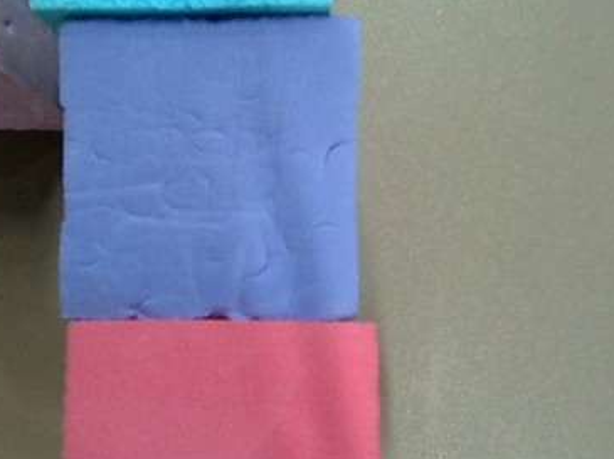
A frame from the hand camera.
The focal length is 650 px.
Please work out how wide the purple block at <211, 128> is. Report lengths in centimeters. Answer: 5.6cm
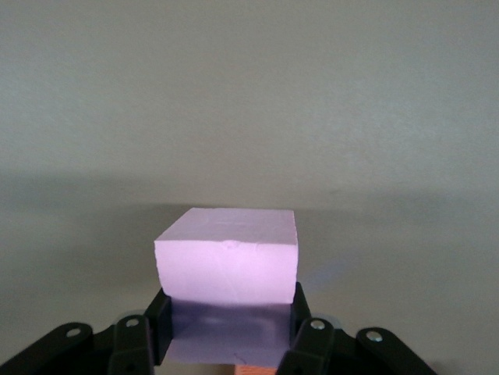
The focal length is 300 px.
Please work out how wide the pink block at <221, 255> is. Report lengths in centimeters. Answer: 6.1cm
